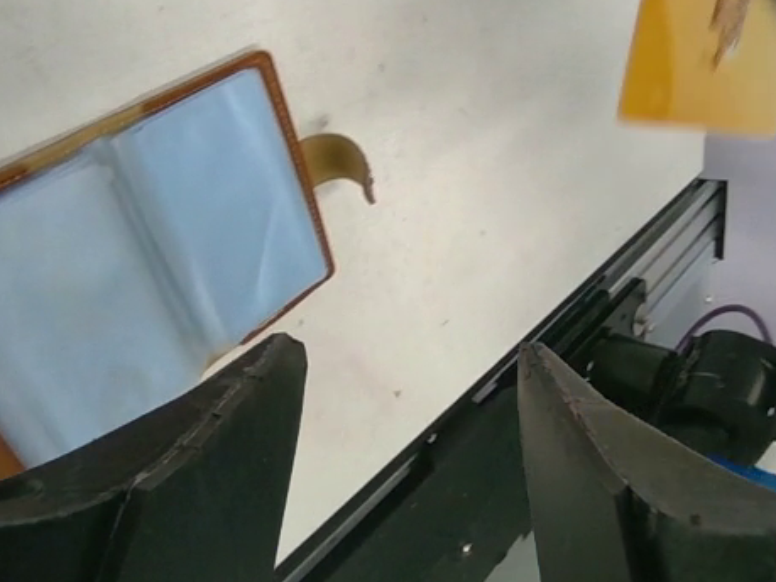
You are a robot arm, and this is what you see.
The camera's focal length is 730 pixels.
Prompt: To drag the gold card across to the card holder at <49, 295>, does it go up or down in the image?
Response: Down.

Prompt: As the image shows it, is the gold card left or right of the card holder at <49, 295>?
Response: Right.

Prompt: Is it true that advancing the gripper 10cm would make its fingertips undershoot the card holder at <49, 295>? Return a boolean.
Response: False

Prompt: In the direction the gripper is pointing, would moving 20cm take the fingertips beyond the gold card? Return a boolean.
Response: True

